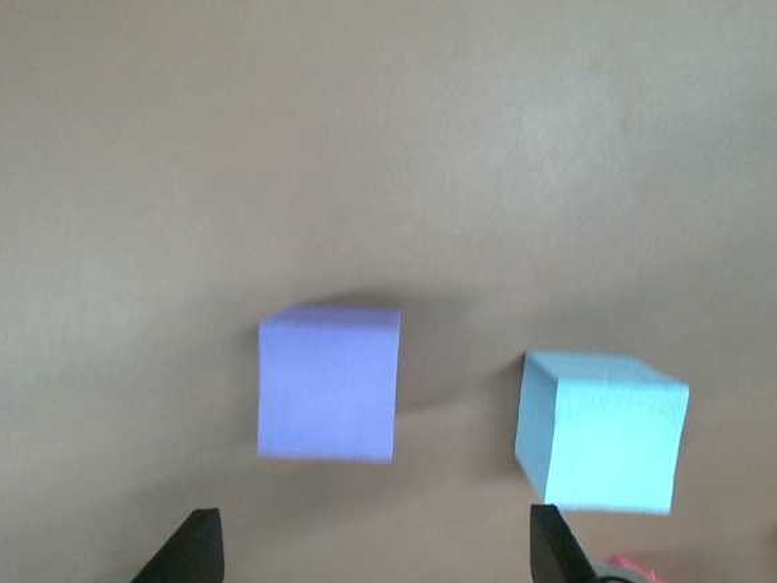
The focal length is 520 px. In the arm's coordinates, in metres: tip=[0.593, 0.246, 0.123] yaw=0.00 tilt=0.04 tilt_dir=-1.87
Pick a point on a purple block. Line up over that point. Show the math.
Purple block: at (329, 356)
Where the gripper would land: (387, 435)
Error right in the image ≈ -0.025 m
Error up in the image ≈ 0.036 m
Image right, in the arm's axes = (cos(yaw), sin(yaw)) = (cos(0.00), sin(0.00)) = (1.000, 0.000)
Image up, in the arm's axes = (-sin(yaw), cos(yaw)) = (0.000, 1.000)
Move = error right × image right + error up × image up = -0.025 × (1.000, 0.000) + 0.036 × (0.000, 1.000) = (-0.025, 0.036) m
Goal = tip + move = (0.593, 0.246) + (-0.025, 0.036) = (0.568, 0.282) m
Length of the move = √((-0.025)² + 0.036²) = 0.044 m
Lined up before moving (within 0.02 m)? 0.044 ≥ 0.02, so no
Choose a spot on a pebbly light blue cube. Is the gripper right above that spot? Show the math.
Pebbly light blue cube: at (602, 417)
Where the gripper would land: (387, 435)
Error right in the image ≈ 0.095 m
Error up in the image ≈ 0.007 m
Image right, in the arm's axes = (cos(yaw), sin(yaw)) = (cos(0.00), sin(0.00)) = (1.000, 0.000)
Image up, in the arm's axes = (-sin(yaw), cos(yaw)) = (0.000, 1.000)
Move = error right × image right + error up × image up = 0.095 × (1.000, 0.000) + 0.007 × (0.000, 1.000) = (0.095, 0.007) m
Goal = tip + move = (0.593, 0.246) + (0.095, 0.007) = (0.688, 0.253) m
Length of the move = √(0.095² + 0.007²) = 0.095 m
Lined up (within 0.02 m)? 0.095 ≥ 0.02, so no
